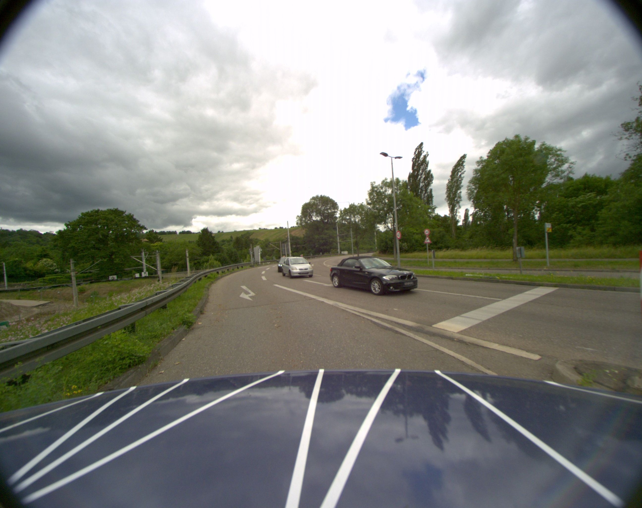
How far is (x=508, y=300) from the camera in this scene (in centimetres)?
712

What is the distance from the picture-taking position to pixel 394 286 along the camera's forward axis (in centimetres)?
815

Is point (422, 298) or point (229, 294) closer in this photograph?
point (422, 298)

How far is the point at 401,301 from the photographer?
7472 mm

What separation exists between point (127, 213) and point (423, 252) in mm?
78940

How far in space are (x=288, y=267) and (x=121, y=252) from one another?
65.9 meters

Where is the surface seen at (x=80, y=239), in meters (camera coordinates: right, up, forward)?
(-59.61, 4.07, 55.51)

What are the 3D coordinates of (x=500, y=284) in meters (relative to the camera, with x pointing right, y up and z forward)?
(7.62, -1.21, 9.64)

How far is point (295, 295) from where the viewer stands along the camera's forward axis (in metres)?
9.57

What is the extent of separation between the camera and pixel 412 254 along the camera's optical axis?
3553cm

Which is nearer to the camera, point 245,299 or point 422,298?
point 422,298

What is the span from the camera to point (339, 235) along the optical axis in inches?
3142

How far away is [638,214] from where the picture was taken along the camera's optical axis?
18.6 meters

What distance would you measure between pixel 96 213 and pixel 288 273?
74.7m

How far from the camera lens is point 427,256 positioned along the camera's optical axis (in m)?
31.4

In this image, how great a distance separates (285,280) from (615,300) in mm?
14440

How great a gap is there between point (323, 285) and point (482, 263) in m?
15.2

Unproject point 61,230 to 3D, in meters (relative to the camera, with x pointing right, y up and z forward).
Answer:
(-62.38, 6.30, 53.85)

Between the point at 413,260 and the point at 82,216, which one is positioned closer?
the point at 413,260

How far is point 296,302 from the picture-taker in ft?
26.2

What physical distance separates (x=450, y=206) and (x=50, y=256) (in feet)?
397

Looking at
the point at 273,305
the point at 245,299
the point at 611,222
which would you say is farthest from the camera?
the point at 611,222

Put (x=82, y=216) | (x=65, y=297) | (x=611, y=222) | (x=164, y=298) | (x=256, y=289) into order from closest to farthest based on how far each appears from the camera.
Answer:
(x=164, y=298), (x=256, y=289), (x=611, y=222), (x=65, y=297), (x=82, y=216)
